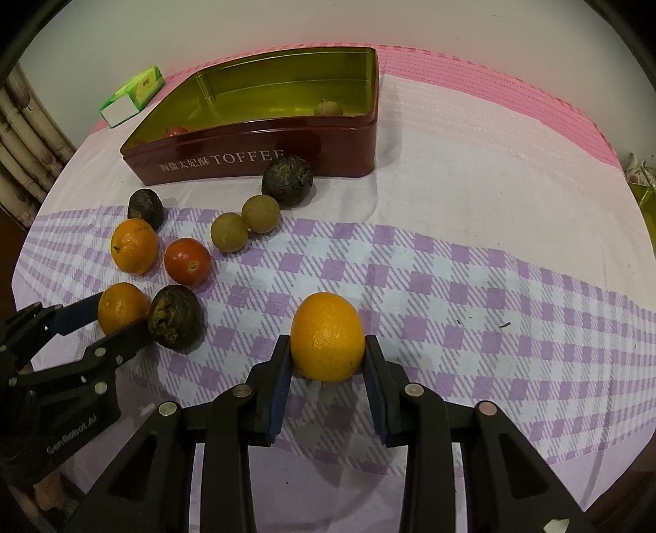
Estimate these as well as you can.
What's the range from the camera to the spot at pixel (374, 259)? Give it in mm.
144 mm from the camera.
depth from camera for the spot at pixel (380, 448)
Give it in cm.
The spot at pixel (380, 448) sits about 10.6 cm away.
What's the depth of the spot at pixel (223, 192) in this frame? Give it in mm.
177 mm from the camera.
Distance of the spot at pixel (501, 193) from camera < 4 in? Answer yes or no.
no
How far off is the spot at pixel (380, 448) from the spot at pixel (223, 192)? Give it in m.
roughly 0.200 m
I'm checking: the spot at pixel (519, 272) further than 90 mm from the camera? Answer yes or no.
yes
